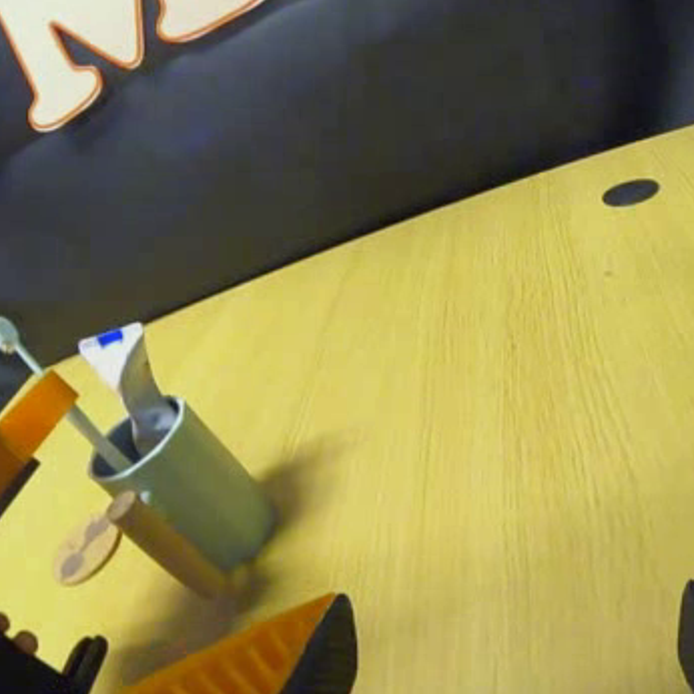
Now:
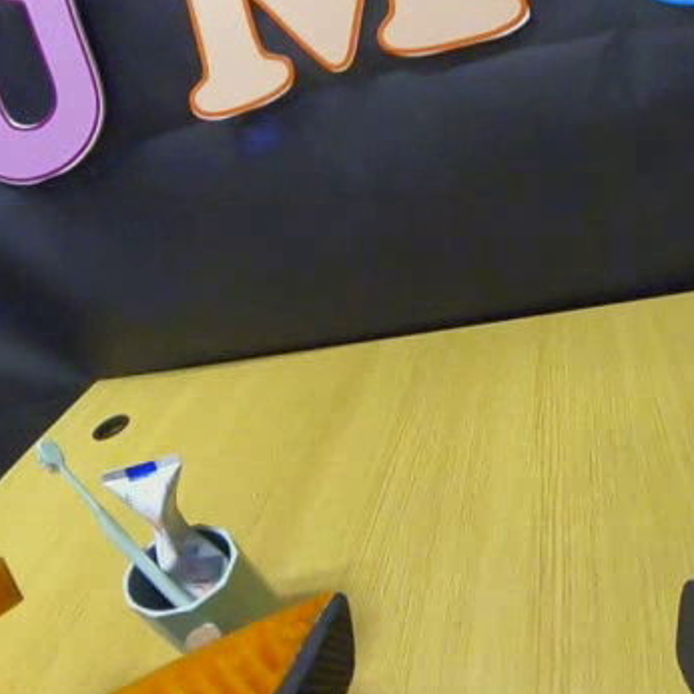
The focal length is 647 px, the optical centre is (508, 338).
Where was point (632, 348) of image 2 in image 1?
[415, 250]
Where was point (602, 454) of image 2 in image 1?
[356, 342]
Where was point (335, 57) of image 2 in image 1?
[129, 56]
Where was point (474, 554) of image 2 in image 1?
[241, 440]
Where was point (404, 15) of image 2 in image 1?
[173, 9]
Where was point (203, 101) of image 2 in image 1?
[39, 117]
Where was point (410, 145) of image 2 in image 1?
[208, 114]
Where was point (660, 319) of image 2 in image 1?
[448, 221]
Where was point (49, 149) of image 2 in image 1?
out of view
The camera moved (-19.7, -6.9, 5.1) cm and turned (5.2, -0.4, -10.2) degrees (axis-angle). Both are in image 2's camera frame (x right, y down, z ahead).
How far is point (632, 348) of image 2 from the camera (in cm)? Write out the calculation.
Match in image 1: (415, 250)
Lens distortion: too large to triangulate
Estimated depth: about 61.8 cm
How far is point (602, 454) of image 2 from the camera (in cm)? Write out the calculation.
Match in image 1: (356, 342)
Lens distortion: too large to triangulate
Estimated depth: about 47.8 cm
